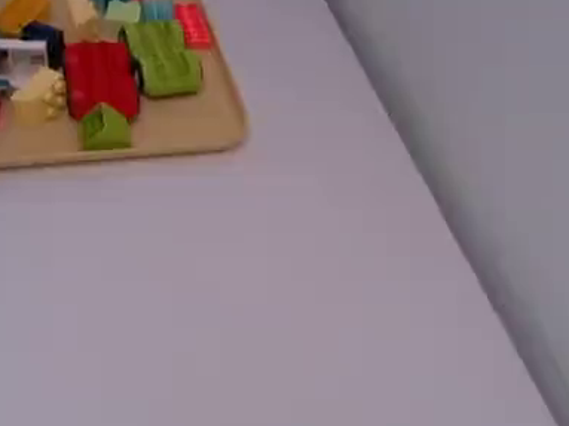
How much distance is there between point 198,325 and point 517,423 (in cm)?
24.3

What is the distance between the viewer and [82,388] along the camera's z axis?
36.6 centimetres

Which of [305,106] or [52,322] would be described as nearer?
[52,322]

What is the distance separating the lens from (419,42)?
0.59m

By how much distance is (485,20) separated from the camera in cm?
50.9

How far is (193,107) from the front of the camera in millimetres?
553

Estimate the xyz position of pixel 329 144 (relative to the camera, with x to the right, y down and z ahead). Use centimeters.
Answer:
(4.1, -6.4, 56.8)

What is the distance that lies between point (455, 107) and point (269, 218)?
20.5cm

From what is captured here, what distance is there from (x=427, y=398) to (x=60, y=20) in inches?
19.45

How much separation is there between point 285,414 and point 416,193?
0.26m

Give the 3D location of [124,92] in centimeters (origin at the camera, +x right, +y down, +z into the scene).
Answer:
(-14.0, -10.4, 50.9)

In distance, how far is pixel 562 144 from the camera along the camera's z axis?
44.4 centimetres

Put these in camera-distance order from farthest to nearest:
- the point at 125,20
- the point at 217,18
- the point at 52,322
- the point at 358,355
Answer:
the point at 217,18, the point at 125,20, the point at 358,355, the point at 52,322

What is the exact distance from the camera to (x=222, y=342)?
1.345 ft

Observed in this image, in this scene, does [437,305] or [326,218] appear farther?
[326,218]

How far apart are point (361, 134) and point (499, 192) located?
146 millimetres

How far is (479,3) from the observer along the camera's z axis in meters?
0.52

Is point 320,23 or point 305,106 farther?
point 320,23

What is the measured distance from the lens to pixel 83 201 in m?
0.46

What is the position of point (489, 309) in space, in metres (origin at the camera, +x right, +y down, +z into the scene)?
(0.168, 0.080, 0.485)

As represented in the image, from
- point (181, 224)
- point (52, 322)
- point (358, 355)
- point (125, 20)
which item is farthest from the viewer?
point (125, 20)

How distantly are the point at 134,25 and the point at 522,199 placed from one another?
38.6 centimetres

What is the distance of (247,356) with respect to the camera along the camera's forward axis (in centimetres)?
40.7
